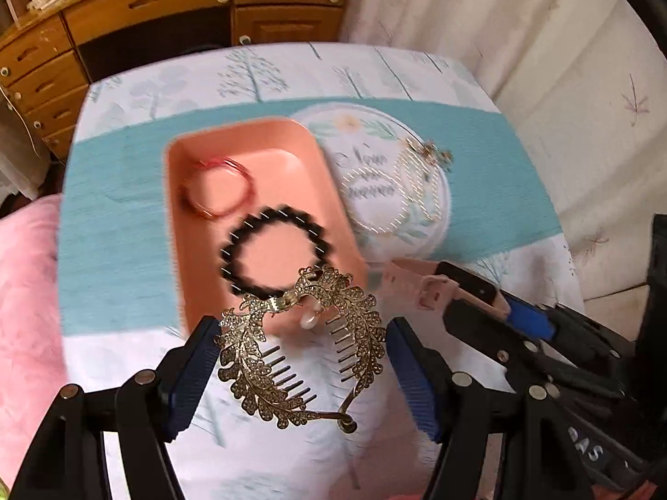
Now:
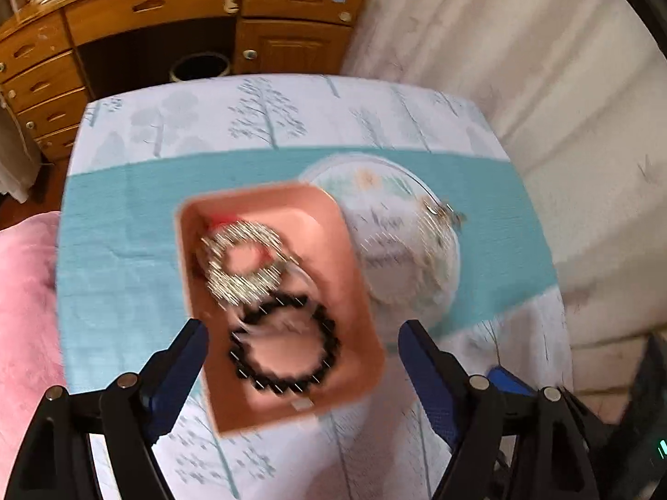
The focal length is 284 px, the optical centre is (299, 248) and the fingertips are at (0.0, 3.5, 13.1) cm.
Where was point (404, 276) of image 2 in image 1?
[390, 206]
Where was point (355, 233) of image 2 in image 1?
[337, 168]
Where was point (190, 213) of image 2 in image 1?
[177, 149]
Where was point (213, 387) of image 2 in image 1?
[197, 304]
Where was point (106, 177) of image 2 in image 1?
[106, 139]
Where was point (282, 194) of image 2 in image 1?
[262, 130]
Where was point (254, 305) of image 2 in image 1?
[240, 223]
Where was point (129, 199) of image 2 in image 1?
[125, 154]
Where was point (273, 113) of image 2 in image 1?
[258, 74]
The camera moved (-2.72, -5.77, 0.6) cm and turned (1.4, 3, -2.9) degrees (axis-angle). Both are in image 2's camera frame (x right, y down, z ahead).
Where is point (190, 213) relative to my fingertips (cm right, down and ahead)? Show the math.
Same point in image 1: (177, 149)
Lens distortion: too large to triangulate
Depth: about 21.2 cm
Right of the camera: about -8.6 cm
Down from the camera: about -2.8 cm
From the fingertips = (right, down, depth) - fingertips = (-8.6, -2.8, 21.2) - (0.0, 3.5, 13.1) = (-8.6, -6.3, 8.1) cm
Would the fingertips close on that exact spot? no
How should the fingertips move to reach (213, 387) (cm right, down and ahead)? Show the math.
Same point in image 1: (197, 304)
Lens distortion: too large to triangulate
Depth: about 17.6 cm
Right of the camera: about -6.1 cm
Down from the camera: about 9.8 cm
From the fingertips = (right, down, depth) - fingertips = (-6.1, 9.8, 17.6) - (0.0, 3.5, 13.1) = (-6.1, 6.3, 4.5) cm
Would the fingertips close on that exact spot? no
